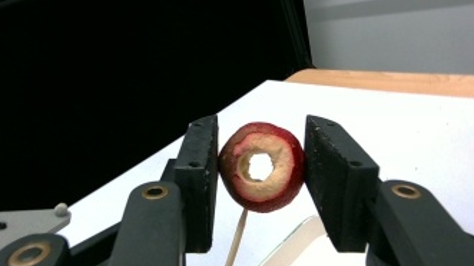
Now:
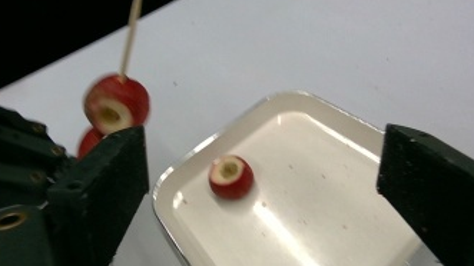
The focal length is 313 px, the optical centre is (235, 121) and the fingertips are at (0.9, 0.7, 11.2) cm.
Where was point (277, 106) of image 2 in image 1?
[315, 229]
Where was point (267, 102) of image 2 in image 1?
[304, 226]
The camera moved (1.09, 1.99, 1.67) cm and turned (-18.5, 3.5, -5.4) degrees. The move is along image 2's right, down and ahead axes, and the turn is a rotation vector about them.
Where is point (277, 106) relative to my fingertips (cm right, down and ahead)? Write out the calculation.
In image 1: (315, 229)
Lens distortion: small
Without the rotation = (315, 229) rotated by (18.5, -3.5, 5.4) degrees = (286, 129)
Parallax in y = 129 - 106 = 23 px
Pixels from centre = 129 - 121 = 8 px
Depth = (focal length * move down - pixels from centre * move ahead) / parallax = (313 * 1.99 - 8 * 1.67) / 23 = (622.87 - 13.36) / 23 = 609.51 / 23 = 26.5 cm
Right of the camera = (x - centre x) * depth / focal length = (277 - 235) * 26.5 / 313 = 3.6 cm
Down from the camera = (y - centre y) * depth / focal length = (106 - 121) * 26.5 / 313 = -1.3 cm
From the fingertips = (right, down, depth) - fingertips = (3.6, -1.3, 26.5) - (0.9, 0.7, 11.2) = (2.7, -2.0, 15.3) cm
Is that point where the fingertips would close? no
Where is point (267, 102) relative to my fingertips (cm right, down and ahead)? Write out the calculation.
In image 1: (304, 226)
Lens distortion: small
Without the rotation = (304, 226) rotated by (18.5, -3.5, 5.4) degrees = (276, 126)
Parallax in y = 126 - 102 = 24 px
Pixels from centre = 126 - 121 = 5 px
Depth = (focal length * move down - pixels from centre * move ahead) / parallax = (313 * 1.99 - 5 * 1.67) / 24 = (622.87 - 8.35) / 24 = 614.52 / 24 = 25.6 cm
Right of the camera = (x - centre x) * depth / focal length = (267 - 235) * 25.6 / 313 = 2.6 cm
Down from the camera = (y - centre y) * depth / focal length = (102 - 121) * 25.6 / 313 = -1.6 cm
From the fingertips = (right, down, depth) - fingertips = (2.6, -1.6, 25.6) - (0.9, 0.7, 11.2) = (1.7, -2.3, 14.4) cm
Is that point where the fingertips would close? no
